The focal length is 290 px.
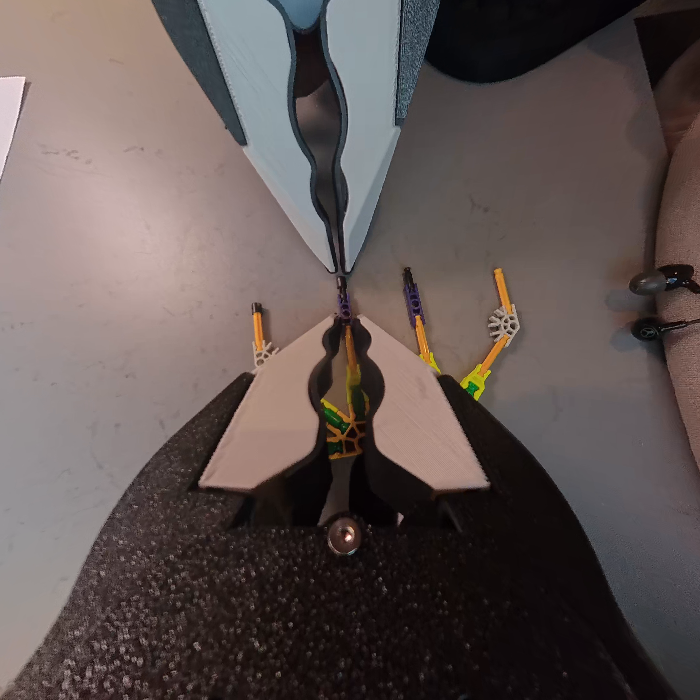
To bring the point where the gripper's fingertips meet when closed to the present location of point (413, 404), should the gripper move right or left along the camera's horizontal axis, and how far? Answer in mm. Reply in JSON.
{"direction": "right", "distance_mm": 18}

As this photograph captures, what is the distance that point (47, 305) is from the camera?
0.529ft

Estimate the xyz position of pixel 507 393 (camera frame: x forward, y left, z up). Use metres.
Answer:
(0.147, -0.079, -0.022)

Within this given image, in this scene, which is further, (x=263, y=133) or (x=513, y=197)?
(x=513, y=197)

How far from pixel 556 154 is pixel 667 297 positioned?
0.099 meters

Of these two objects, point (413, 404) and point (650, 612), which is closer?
point (413, 404)

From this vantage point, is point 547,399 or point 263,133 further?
point 547,399

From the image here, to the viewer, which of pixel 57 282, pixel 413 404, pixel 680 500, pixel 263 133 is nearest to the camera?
pixel 413 404

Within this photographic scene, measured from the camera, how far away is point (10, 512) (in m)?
0.141

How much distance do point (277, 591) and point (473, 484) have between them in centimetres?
4.4

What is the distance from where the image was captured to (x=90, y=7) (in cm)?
20.0

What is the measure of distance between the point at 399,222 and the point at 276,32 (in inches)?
3.68

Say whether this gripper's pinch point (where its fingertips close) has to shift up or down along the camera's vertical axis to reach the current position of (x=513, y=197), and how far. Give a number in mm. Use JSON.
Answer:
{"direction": "up", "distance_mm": 72}

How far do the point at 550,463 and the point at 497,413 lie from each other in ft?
0.108

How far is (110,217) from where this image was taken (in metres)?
0.171

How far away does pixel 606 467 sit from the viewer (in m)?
0.140

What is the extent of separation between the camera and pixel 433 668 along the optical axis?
39 millimetres

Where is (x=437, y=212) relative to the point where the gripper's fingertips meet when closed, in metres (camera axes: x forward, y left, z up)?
(0.014, -0.050, 0.064)

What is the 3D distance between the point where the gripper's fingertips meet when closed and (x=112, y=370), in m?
0.127

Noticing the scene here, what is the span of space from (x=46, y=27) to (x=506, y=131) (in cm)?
31.1

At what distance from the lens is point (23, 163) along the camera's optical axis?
0.584ft

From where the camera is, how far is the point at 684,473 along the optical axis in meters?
0.138

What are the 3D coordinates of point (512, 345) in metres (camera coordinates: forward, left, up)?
(0.152, -0.084, 0.003)

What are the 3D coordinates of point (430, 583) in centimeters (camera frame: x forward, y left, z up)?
(4.6, -1.3, -3.7)

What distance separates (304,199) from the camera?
0.126 m

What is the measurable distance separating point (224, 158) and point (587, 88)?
0.225m

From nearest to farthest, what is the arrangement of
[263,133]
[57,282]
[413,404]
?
[413,404]
[263,133]
[57,282]
